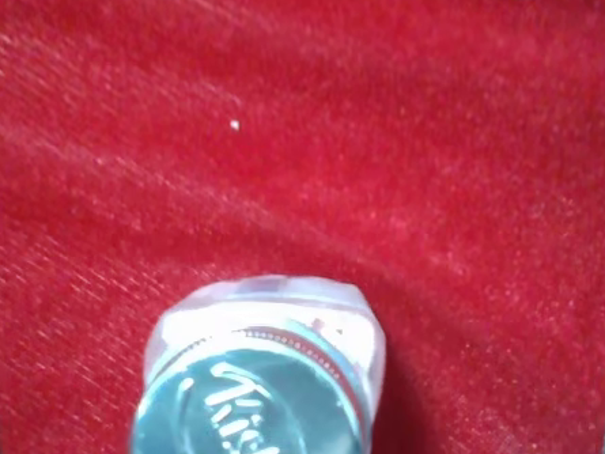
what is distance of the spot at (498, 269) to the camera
The depth is 18.9cm.

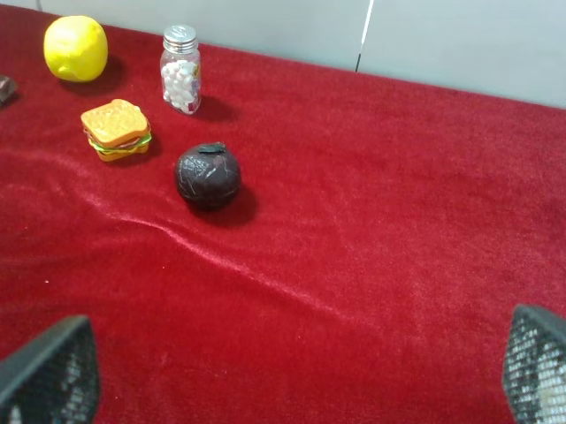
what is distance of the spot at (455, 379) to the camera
The depth is 39.9cm.

